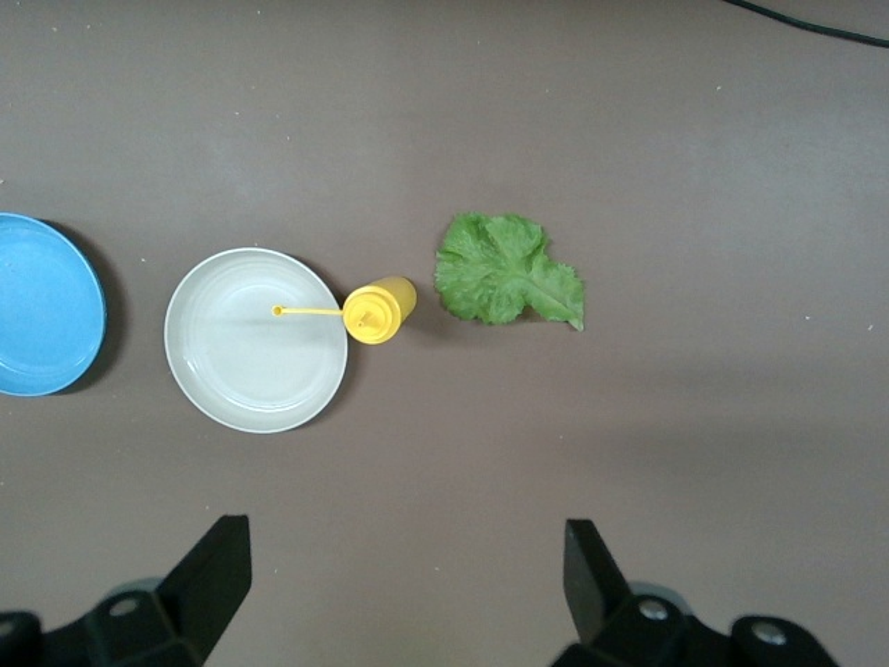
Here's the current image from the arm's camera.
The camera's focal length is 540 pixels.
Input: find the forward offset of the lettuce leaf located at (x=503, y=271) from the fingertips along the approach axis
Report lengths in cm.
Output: 39.5 cm along the approach axis.
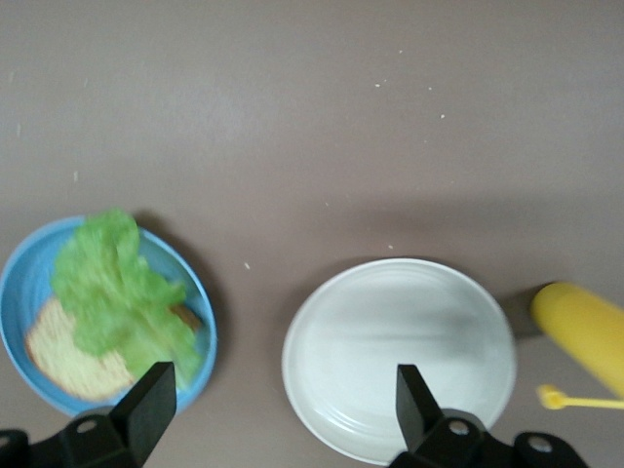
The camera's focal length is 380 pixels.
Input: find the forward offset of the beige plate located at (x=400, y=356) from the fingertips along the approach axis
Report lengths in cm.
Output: 16.9 cm along the approach axis.
